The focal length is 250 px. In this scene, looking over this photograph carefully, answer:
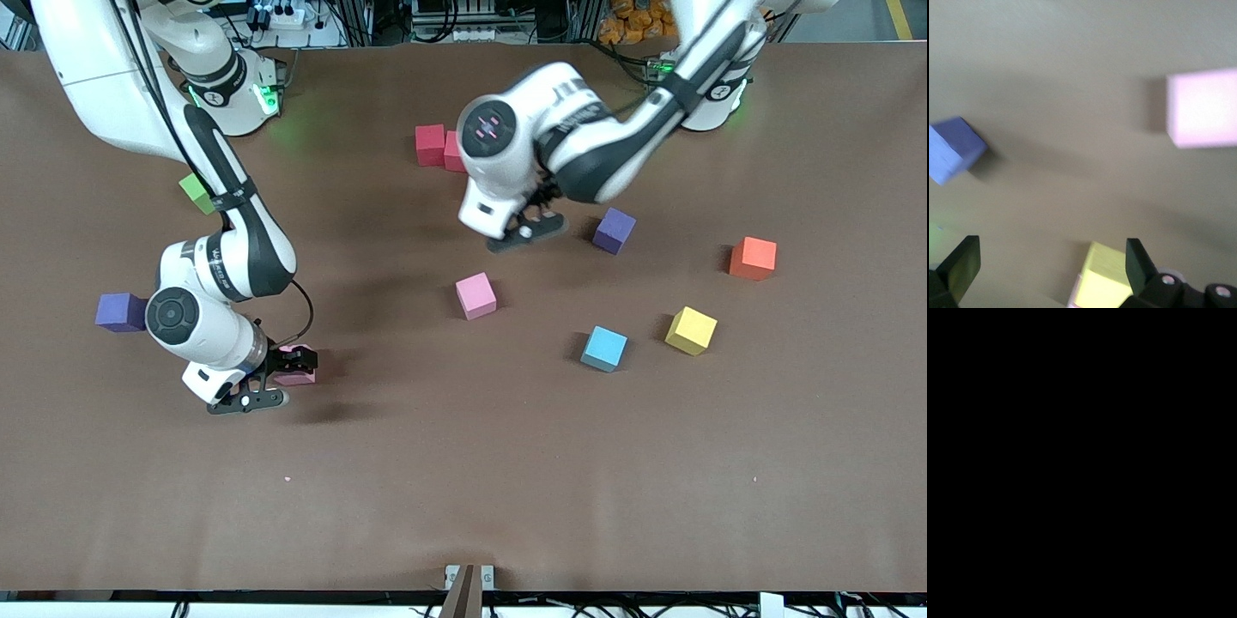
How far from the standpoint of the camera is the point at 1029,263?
401 mm

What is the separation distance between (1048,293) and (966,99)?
1.106 feet

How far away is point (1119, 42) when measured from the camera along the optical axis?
27.3 cm

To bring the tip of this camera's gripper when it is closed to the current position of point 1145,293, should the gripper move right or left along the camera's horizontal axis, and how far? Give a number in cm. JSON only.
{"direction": "right", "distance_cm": 4.4}

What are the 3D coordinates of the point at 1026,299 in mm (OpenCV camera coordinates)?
(-99, 257, 429)

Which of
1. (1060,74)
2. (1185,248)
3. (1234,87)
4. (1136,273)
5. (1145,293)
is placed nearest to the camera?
(1145,293)

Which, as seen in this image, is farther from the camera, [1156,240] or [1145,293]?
[1156,240]

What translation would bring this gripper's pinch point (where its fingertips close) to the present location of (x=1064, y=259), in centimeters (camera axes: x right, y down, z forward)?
(-0.9, 10.1, 22.1)

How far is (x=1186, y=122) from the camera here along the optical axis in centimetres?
22.8

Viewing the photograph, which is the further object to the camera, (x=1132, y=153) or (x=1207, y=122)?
(x=1132, y=153)

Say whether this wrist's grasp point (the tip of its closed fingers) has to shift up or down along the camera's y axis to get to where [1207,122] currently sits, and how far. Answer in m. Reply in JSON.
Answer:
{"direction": "up", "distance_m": 0.092}

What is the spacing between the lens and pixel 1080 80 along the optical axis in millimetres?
294

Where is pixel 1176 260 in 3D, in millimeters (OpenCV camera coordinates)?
(126, 144, 342)

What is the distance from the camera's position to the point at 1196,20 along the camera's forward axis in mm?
254

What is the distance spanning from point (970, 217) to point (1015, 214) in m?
0.084

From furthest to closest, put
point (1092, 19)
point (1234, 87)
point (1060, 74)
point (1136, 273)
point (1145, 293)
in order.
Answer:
point (1060, 74), point (1092, 19), point (1234, 87), point (1136, 273), point (1145, 293)

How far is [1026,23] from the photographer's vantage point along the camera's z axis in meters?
0.285

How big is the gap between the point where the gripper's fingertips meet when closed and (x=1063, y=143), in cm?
17.9

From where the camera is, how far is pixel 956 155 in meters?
0.292

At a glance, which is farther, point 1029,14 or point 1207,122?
point 1029,14

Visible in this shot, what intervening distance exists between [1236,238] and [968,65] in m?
0.403

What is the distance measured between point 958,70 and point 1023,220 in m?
0.231

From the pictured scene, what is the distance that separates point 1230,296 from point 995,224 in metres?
0.359

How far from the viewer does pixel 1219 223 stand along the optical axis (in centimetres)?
31.4

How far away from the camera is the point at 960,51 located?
311 millimetres

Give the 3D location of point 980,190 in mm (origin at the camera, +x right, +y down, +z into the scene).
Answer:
(-159, 56, 374)

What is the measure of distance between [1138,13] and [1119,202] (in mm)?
222
